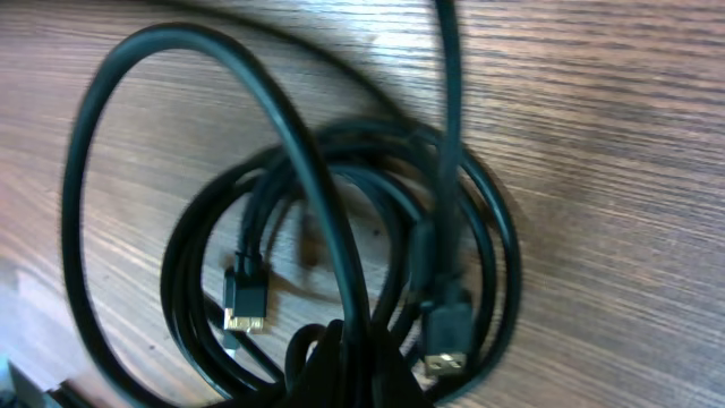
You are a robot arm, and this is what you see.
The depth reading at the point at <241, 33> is 16.7 centimetres.
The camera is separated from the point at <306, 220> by 17.5 centimetres.
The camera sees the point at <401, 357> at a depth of 7.2 centimetres.
